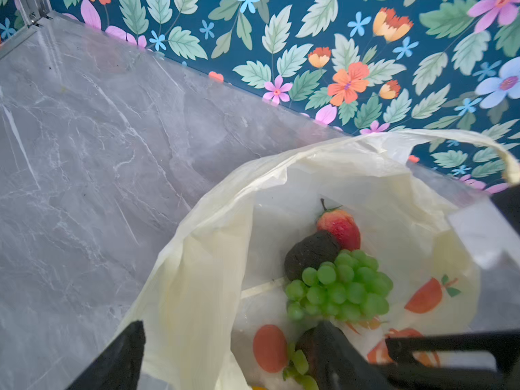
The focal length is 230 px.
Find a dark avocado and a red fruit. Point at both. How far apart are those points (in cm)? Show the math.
Dark avocado: pixel (319, 248), depth ~ 27.7 cm
Red fruit: pixel (269, 344), depth ~ 25.9 cm
Offset in the image plane ~ 11.6 cm
Depth offset = 27.7 - 25.9 = 1.8 cm
Total distance = sqrt(offset in the image plane**2 + depth offset**2) = sqrt(11.6**2 + 1.8**2) = 11.7 cm
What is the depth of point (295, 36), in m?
0.408
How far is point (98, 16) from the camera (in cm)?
43.0
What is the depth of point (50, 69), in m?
0.353
